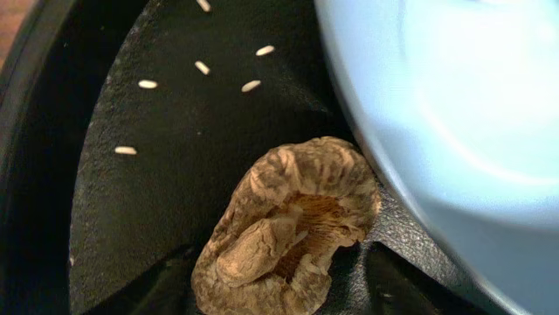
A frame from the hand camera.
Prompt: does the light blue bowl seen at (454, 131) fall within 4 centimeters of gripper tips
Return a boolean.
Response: false

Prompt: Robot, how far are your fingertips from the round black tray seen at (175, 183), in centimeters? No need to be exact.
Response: 5

